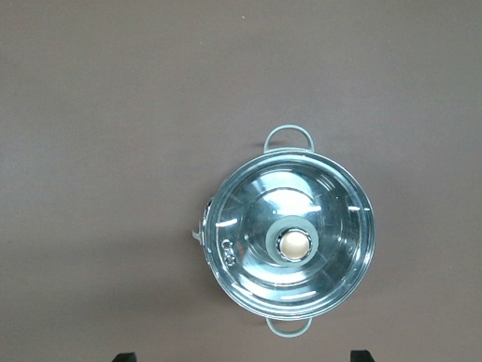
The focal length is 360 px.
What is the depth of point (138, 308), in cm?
65.1
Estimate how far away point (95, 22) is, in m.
0.58
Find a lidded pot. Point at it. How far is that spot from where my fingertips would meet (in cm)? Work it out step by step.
Where the fingertips would meet: at (244, 357), depth ≈ 16.4 cm
Lidded pot: at (288, 242), depth ≈ 45.7 cm
Forward = object depth − fingertip depth = 45.7 − 16.4 = 29.3 cm
Right of the fingertips ≈ 3.5 cm
Down from the fingertips ≈ -3.9 cm
Distance = √(forward² + right² + down²) = √(29.3² + 3.5² + (-3.9)²) = 29.8 cm
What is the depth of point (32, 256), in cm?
63.0
